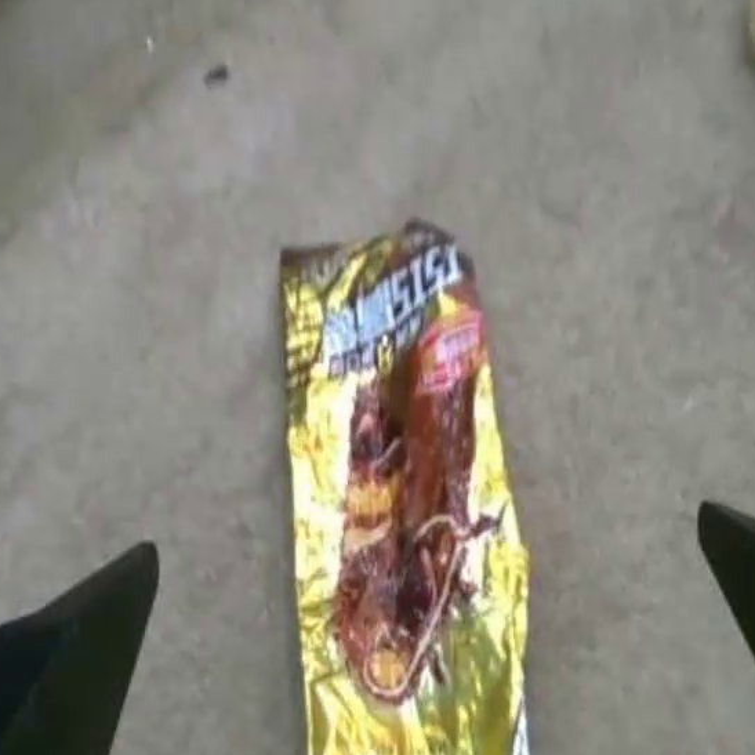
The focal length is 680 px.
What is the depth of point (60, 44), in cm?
33.9
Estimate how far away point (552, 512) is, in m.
0.218
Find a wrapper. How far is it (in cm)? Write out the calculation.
Position in the image: (405, 431)
Opposite edges: (294, 601), (527, 589)
Apparent size = √((527 − 294)² + (601 − 589)²) = 233 px
Real size ≈ 6.9 cm
Distance from the camera = focal length × real size / apparent size = 680 × 6.9 / 233 = 20.1 cm
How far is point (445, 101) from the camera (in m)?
0.299
